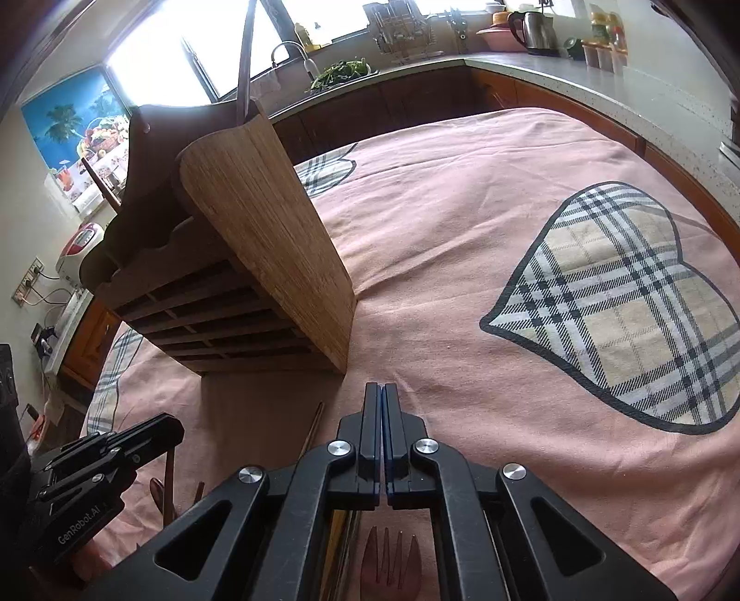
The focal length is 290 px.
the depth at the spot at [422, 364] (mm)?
~147 mm
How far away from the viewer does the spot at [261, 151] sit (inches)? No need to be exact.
~4 in
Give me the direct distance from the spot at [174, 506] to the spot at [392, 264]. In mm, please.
~245 mm
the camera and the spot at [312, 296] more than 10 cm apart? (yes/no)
yes
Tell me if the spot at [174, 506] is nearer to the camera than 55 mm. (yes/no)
no
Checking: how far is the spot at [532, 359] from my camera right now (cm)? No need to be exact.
~13 cm
